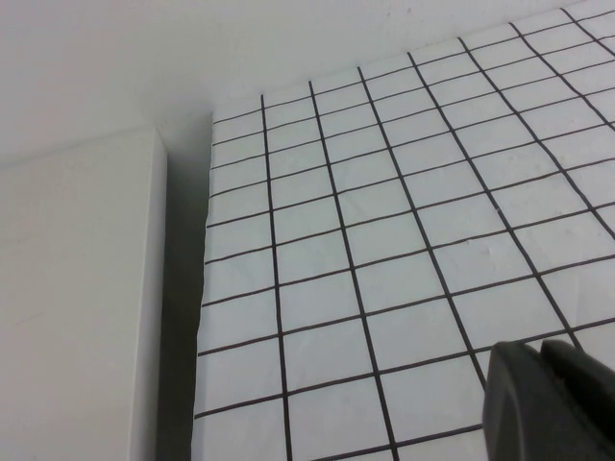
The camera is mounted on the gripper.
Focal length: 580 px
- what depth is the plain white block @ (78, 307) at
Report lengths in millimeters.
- about 395 millimeters
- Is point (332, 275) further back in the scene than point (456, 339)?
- yes
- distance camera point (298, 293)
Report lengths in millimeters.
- about 355 millimeters
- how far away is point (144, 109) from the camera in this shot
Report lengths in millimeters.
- about 563 millimeters
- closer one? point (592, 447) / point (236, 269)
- point (592, 447)
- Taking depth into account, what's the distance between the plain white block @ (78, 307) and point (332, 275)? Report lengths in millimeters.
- about 176 millimeters
